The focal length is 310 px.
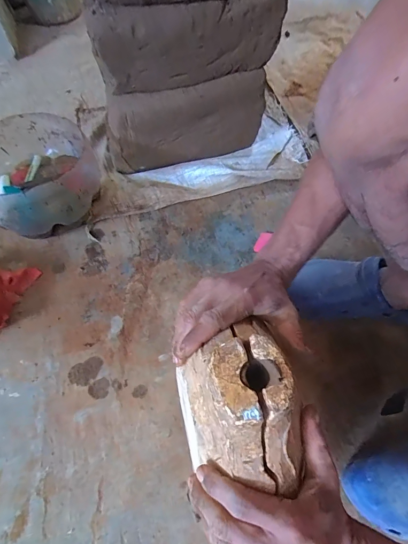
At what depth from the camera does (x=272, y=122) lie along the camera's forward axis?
837 millimetres

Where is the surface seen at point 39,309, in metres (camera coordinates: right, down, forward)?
(-0.300, 0.072, 0.566)

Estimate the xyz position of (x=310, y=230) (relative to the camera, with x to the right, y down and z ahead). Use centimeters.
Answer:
(12.8, -4.7, 38.7)

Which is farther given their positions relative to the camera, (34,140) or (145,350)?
(34,140)

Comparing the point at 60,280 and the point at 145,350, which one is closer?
the point at 145,350

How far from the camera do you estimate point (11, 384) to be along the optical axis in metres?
0.49

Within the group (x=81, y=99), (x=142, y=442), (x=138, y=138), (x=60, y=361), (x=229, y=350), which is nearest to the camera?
(x=229, y=350)

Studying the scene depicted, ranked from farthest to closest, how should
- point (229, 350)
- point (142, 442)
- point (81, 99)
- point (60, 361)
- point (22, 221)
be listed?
point (81, 99)
point (22, 221)
point (60, 361)
point (142, 442)
point (229, 350)

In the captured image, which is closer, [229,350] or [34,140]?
[229,350]

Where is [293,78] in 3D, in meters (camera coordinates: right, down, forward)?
(0.241, -0.518, 0.920)

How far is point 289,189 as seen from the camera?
71.4 centimetres

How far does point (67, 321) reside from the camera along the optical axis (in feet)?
1.81

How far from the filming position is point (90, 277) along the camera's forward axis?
1.974 ft

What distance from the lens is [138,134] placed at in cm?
65.8

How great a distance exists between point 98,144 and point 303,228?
0.63 meters

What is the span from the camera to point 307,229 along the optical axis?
38.8 centimetres

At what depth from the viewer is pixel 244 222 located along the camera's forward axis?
0.67 m

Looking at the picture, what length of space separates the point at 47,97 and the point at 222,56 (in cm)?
57.4

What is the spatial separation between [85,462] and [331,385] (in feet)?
1.29

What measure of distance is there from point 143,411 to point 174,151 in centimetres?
53.8

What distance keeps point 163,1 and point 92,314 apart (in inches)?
19.19

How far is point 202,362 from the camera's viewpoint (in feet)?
0.91

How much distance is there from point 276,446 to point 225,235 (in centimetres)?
46.4
